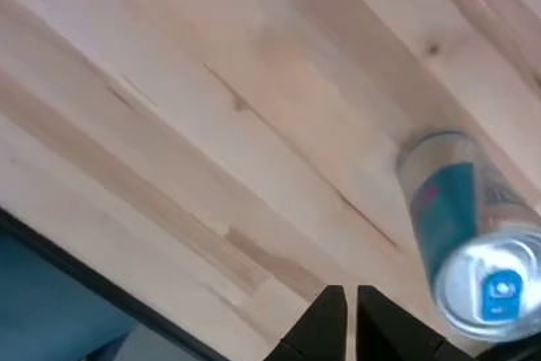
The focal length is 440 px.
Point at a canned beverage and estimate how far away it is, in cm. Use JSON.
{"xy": [499, 268], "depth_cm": 16.1}
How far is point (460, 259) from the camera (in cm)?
16.0
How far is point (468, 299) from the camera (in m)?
0.169
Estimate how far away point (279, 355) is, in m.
0.069
